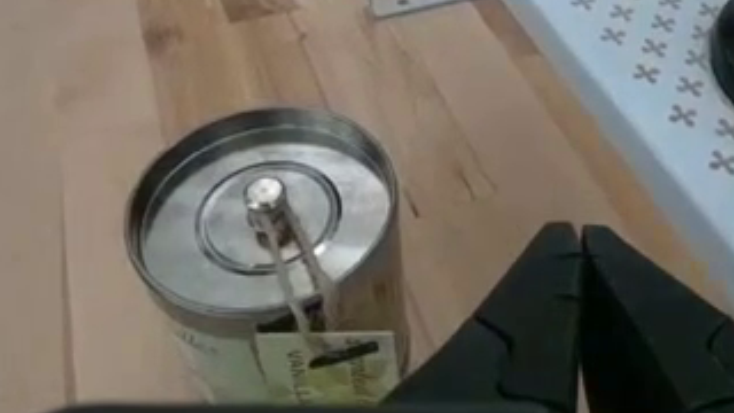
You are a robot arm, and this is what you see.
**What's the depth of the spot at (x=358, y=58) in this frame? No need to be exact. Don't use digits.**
three hundred ninety-four millimetres

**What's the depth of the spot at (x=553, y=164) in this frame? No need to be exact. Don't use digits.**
three hundred thirty-seven millimetres

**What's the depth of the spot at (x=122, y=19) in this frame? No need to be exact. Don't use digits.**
four hundred twenty-seven millimetres

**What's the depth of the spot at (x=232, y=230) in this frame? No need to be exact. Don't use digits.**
two hundred twenty-one millimetres

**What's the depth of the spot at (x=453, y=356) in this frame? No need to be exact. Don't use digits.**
sixty-nine millimetres

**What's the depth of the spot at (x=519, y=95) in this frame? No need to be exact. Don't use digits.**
three hundred sixty-seven millimetres

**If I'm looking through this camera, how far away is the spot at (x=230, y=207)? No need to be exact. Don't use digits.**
two hundred twenty-five millimetres

